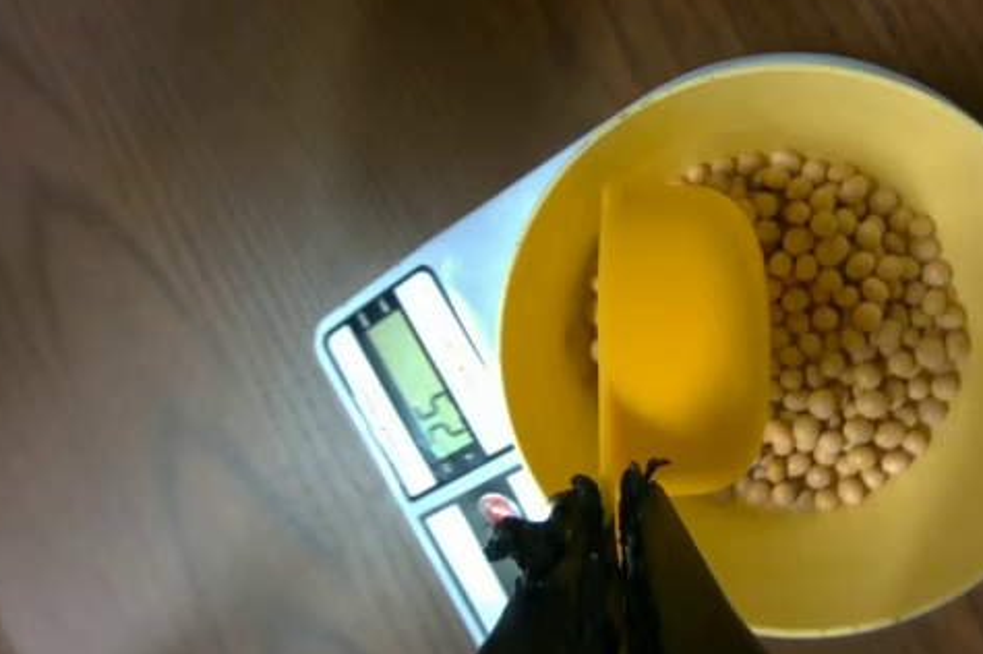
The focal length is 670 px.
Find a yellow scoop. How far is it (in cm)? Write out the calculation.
Position in the image: (683, 292)
Edge pixels: (683, 187), (683, 493)
Apparent size = 493 - 187 = 306 px
Physical size ~ 5.4 cm
Distance from the camera = focal length * physical size / apparent size = 670 * 5.4 / 306 = 11.8 cm
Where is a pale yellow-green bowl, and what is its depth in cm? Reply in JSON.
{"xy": [826, 574], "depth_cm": 15.1}
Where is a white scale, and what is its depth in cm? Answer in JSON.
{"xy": [406, 338], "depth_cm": 22.9}
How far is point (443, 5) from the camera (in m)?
0.236
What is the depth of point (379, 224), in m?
0.248
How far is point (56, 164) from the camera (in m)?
0.283
